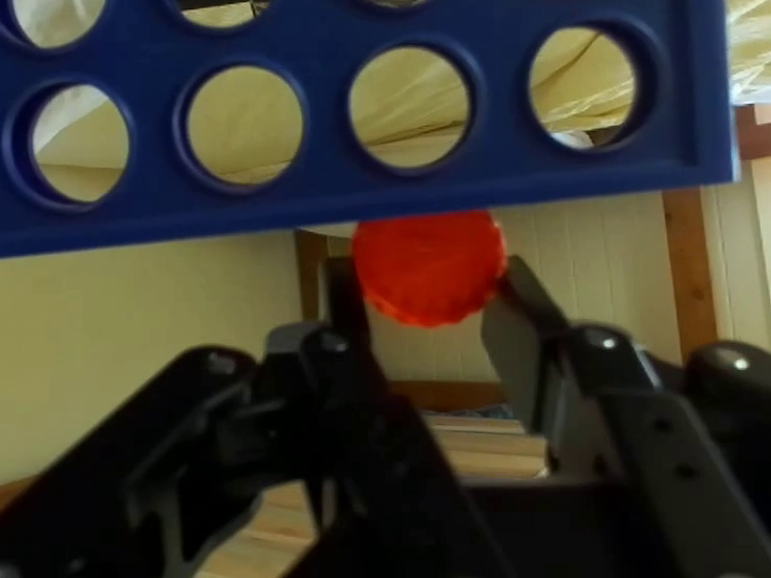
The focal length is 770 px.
**How wide must the gripper open to fit around the orange chip seen at (431, 260)? Reply in plain English.**
Best guess: 1.2 in.

